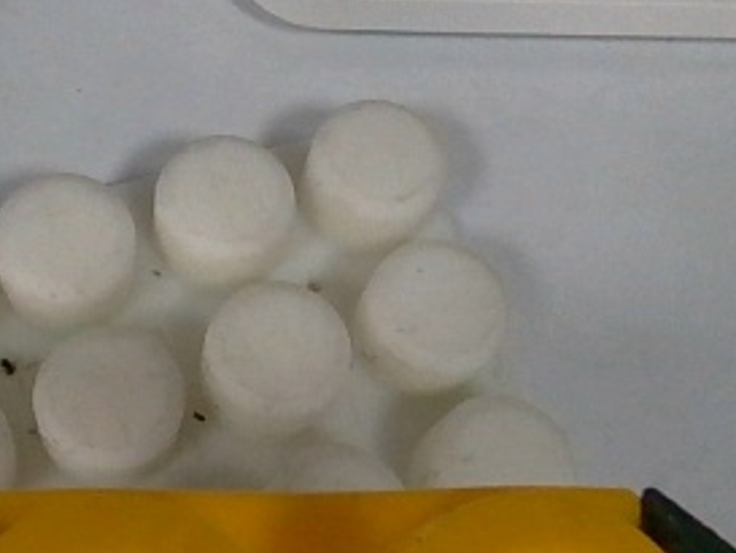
depth of pixel (454, 276) relative to pixel (101, 524), how much more
(A) 127 mm
(B) 509 mm
(C) 1016 mm
(D) 255 mm
Answer: A
is the camera less than 410 mm away from pixel (626, 254)
(A) Yes
(B) No
Answer: A
Is the camera more than 500 mm away from pixel (421, 63)?
(A) No
(B) Yes
Answer: A
Estimate the distance between the camera and pixel (629, 527).
(A) 140 mm
(B) 225 mm
(C) 87 mm
Answer: C
Which of pixel (680, 495) and pixel (289, 465) is the camera farther from?
(A) pixel (289, 465)
(B) pixel (680, 495)
Answer: B
Based on this photo, what's the distance between pixel (626, 254) and pixel (454, 276)?
(A) 36 mm
(B) 23 mm
(C) 58 mm
Answer: C
